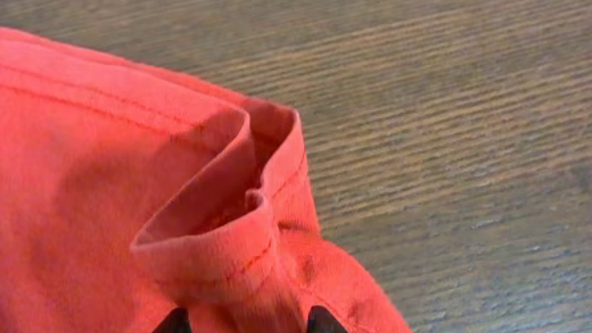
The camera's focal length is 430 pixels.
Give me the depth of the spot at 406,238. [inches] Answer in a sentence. Along the camera's viewing axis, the spot at 406,238 is 5.1 inches out.
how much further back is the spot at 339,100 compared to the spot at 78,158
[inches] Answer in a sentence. The range offset of the spot at 339,100 beyond the spot at 78,158 is 0.8 inches.
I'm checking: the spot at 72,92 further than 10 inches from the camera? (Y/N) N.
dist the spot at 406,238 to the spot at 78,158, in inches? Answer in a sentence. Going straight from the spot at 406,238 to the spot at 78,158 covers 3.9 inches.
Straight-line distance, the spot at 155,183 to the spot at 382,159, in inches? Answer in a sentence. Measured point to point, the spot at 155,183 and the spot at 382,159 are 2.7 inches apart.
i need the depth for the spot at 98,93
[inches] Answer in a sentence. The distance between the lens and the spot at 98,93 is 4.8 inches.
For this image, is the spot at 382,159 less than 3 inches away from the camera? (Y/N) N.
